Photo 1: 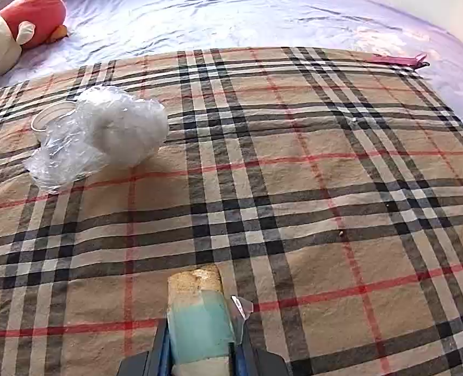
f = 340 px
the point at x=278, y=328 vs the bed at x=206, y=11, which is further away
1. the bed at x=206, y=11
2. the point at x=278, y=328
1
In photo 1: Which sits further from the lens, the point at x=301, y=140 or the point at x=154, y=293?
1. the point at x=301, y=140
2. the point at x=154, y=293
1
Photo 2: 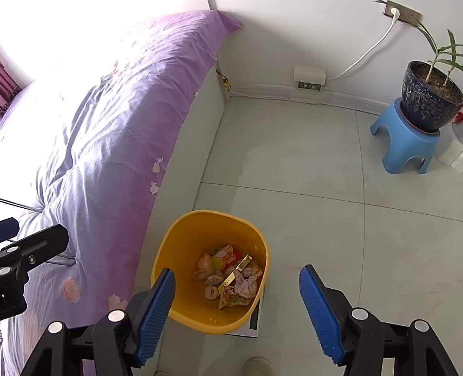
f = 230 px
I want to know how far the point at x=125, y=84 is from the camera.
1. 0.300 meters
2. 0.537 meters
2
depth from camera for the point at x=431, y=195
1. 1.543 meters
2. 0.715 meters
2
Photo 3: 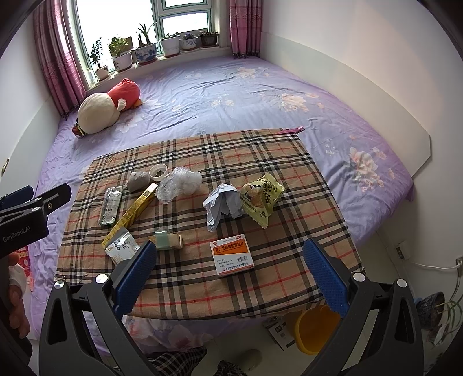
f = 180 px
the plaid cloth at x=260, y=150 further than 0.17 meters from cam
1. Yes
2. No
1
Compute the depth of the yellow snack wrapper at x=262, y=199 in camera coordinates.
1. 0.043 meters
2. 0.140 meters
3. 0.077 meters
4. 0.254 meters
4
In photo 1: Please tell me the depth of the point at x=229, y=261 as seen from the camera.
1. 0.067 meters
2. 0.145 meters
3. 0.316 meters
2
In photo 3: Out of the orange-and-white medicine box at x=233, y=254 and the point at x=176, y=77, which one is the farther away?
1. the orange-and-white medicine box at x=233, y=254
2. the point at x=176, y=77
2
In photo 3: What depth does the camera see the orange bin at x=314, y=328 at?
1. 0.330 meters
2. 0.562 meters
2
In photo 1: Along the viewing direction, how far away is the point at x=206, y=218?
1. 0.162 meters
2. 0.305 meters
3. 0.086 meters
1
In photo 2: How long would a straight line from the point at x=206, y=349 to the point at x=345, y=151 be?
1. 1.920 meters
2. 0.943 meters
2
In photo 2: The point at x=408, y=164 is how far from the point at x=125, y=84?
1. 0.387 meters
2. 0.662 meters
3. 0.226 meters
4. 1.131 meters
4
